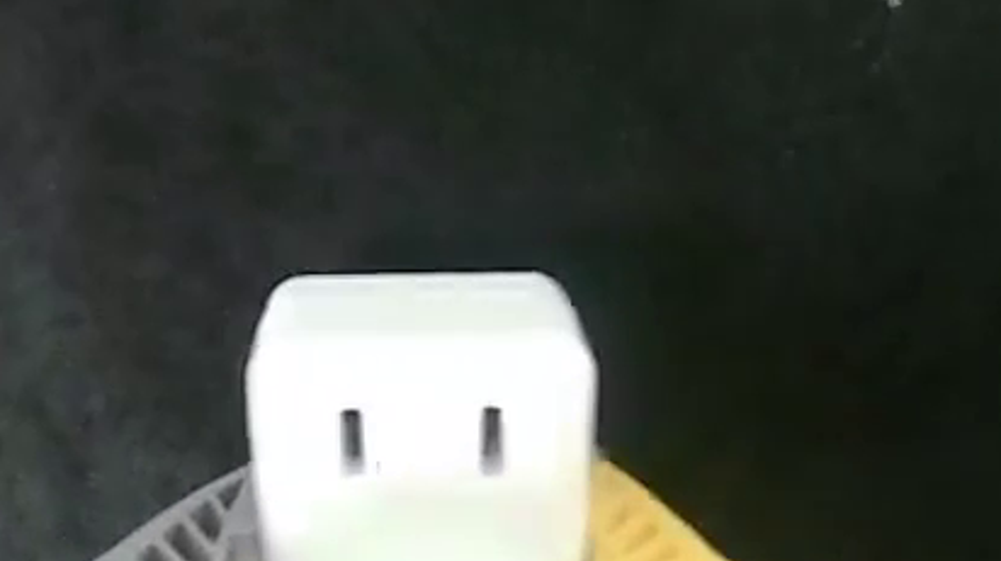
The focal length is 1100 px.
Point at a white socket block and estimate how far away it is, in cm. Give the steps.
Pixel: (421, 370)
Edge pixels: (261, 537), (586, 537)
Apparent span = 586 - 261 = 325 px
Real span ≈ 3.0 cm
Distance = focal length × real span / apparent span = 1100 × 3.0 / 325 = 10.2 cm
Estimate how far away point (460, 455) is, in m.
0.097
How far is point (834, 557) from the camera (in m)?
0.126
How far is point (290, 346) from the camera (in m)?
0.095
